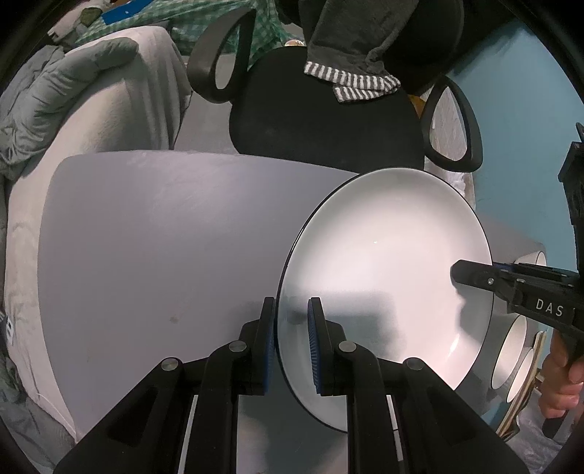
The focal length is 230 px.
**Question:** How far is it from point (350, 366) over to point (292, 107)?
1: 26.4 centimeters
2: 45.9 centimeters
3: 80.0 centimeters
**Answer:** 2

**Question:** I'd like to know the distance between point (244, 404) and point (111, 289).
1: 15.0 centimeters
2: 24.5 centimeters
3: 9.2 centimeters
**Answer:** 1

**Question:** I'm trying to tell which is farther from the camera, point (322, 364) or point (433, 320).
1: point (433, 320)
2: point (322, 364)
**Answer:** 1

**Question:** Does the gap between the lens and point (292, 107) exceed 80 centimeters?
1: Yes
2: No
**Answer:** 2

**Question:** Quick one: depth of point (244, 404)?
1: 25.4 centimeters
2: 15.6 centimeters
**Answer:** 2

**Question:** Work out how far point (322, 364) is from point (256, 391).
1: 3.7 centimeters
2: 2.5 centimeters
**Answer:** 2

